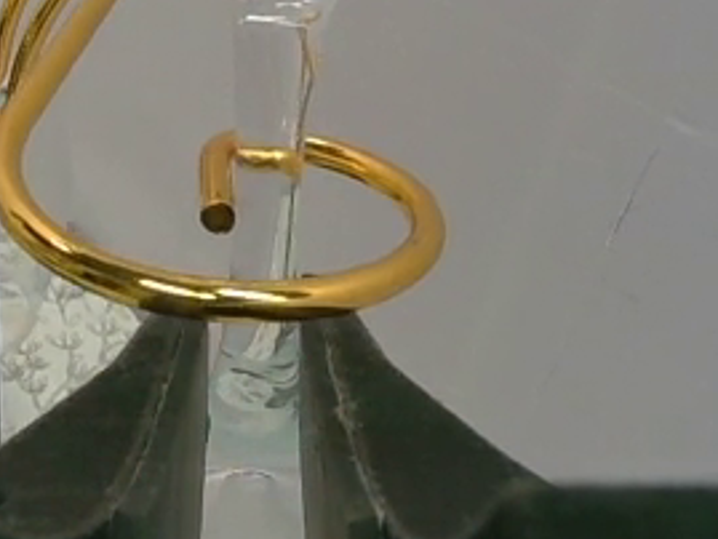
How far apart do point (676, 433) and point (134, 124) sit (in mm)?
314

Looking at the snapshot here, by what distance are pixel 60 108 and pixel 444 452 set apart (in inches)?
21.25

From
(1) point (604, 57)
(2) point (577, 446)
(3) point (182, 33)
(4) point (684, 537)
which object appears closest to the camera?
(4) point (684, 537)

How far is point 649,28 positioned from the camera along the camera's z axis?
308 mm

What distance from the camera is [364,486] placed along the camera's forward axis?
0.078m

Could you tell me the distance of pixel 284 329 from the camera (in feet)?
0.419

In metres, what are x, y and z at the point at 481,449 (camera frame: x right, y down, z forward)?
(0.010, 0.015, 0.090)

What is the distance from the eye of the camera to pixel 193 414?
0.324ft

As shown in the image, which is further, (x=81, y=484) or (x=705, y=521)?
(x=81, y=484)

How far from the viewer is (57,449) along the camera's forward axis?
0.281 ft

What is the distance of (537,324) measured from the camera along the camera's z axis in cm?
36.5

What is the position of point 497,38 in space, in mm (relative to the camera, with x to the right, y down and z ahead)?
(46, -77, 349)

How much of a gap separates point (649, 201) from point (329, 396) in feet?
0.793

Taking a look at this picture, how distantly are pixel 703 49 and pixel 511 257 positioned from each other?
0.331ft

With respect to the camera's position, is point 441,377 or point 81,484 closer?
point 81,484

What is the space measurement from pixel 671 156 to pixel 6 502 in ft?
0.895

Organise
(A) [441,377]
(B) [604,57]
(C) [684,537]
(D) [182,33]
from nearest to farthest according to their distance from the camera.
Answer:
1. (C) [684,537]
2. (B) [604,57]
3. (A) [441,377]
4. (D) [182,33]

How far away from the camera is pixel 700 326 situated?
32.0cm

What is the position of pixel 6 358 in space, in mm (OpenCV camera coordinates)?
(-171, 43, 501)

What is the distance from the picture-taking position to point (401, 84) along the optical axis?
0.386 meters

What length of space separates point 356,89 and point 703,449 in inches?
6.99

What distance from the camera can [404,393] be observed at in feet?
0.338

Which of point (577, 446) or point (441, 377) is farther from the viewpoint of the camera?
point (441, 377)
